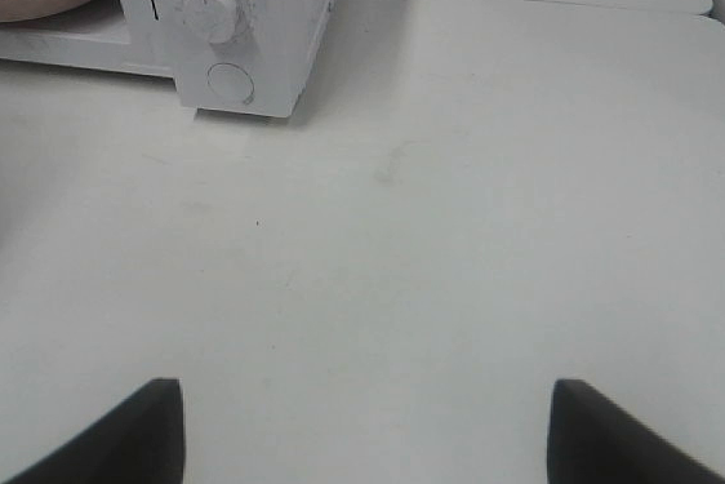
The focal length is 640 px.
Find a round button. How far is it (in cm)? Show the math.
Position in the image: (230, 80)
Endpoints: (207, 74), (252, 89)
Apparent span = sqrt((252 - 207)^2 + (89 - 74)^2) = 47 px
Physical span: about 3.6 cm
Distance = focal length * physical span / apparent span = 640 * 3.6 / 47 = 49.0 cm
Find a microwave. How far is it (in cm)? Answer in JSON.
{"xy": [235, 35], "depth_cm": 46.4}
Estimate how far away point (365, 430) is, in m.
0.367
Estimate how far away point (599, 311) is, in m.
0.422
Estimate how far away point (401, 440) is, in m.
0.363
